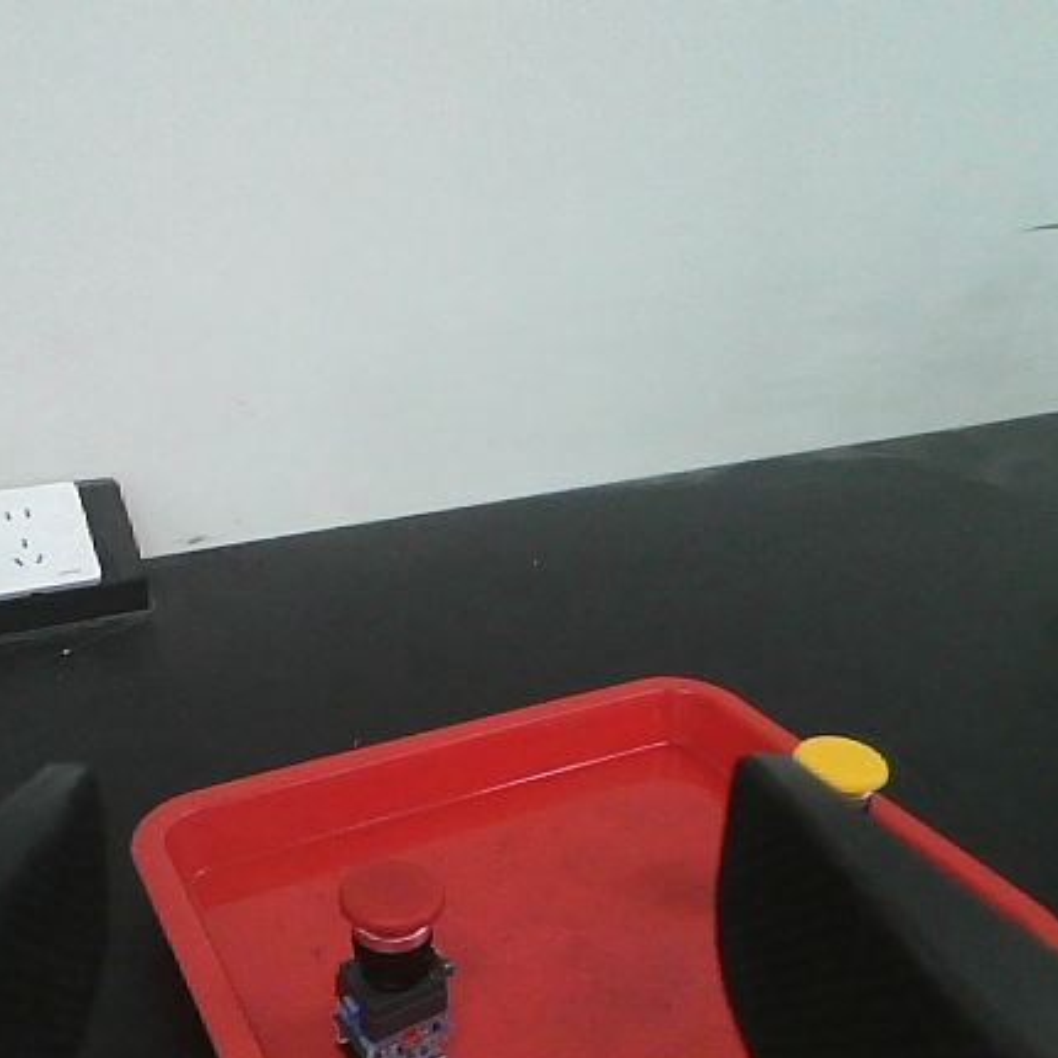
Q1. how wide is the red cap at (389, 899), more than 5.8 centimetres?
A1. No.

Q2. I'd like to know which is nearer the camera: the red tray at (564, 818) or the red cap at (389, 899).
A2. The red cap.

